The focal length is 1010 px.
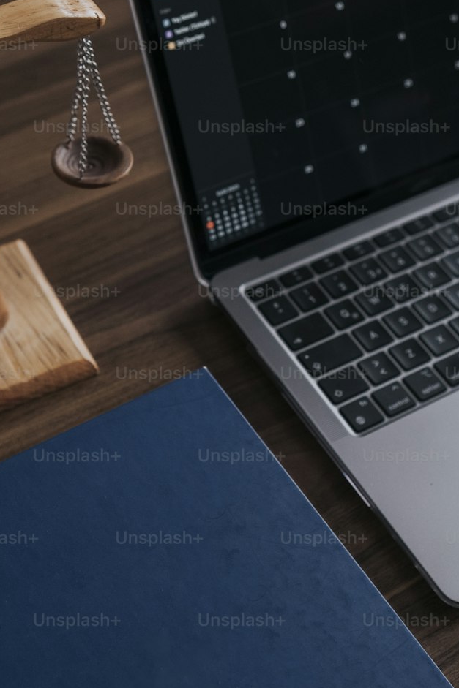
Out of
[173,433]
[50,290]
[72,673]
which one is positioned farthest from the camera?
[50,290]

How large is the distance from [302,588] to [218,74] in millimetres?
364

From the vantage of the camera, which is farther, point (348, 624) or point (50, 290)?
point (50, 290)

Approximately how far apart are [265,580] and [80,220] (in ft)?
1.26

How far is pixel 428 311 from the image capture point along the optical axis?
2.50 feet

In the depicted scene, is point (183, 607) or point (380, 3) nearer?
point (183, 607)

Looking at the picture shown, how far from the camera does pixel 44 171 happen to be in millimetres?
892

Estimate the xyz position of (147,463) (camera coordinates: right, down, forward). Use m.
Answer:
(-0.05, 0.08, 0.65)

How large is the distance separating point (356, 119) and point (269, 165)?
8 centimetres

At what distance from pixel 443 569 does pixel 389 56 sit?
40 centimetres

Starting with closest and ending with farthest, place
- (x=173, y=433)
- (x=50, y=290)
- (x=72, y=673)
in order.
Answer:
(x=72, y=673), (x=173, y=433), (x=50, y=290)

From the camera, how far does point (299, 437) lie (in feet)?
2.37

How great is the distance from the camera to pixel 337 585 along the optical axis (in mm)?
611

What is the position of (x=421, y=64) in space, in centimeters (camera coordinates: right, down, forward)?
(15, -22, 81)

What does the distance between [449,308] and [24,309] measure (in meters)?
0.32

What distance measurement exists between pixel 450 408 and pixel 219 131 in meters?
0.26

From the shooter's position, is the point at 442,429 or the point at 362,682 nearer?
the point at 362,682

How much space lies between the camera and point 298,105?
767 millimetres

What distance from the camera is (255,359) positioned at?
0.76m

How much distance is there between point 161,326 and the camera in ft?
2.59

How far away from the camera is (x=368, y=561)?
67 cm

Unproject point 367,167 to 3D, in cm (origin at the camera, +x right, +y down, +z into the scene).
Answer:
(11, -14, 81)

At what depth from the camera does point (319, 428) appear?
70 cm
